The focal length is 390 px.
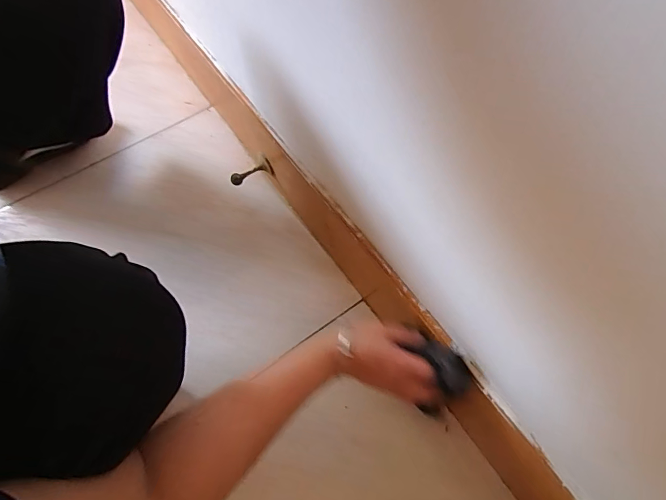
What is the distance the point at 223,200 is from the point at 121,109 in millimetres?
315

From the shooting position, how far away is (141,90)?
826 millimetres

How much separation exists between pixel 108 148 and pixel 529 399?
791 millimetres

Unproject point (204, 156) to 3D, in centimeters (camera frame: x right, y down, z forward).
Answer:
(-23.9, -17.5, 74.7)

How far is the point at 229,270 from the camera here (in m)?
0.65

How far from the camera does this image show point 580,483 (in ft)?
1.15

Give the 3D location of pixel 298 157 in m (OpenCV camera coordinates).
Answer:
(-0.046, -0.124, 0.531)

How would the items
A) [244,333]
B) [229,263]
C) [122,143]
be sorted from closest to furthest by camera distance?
[244,333], [229,263], [122,143]

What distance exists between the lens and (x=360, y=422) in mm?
532

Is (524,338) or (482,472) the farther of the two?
(482,472)

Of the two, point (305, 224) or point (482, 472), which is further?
point (305, 224)

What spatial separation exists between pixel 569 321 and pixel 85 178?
783 mm

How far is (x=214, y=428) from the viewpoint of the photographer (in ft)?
1.07

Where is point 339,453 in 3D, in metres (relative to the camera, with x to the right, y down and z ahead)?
(0.009, 0.271, 0.514)

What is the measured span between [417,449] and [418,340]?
193 mm

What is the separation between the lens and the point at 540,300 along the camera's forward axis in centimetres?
38.5

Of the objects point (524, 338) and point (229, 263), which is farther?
point (229, 263)

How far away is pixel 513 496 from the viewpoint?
483 mm

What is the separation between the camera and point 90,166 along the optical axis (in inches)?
28.76

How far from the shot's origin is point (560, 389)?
0.36 m

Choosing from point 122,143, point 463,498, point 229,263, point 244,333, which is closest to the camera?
point 463,498

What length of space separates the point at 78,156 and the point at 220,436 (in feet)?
2.10

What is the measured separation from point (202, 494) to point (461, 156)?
0.39m
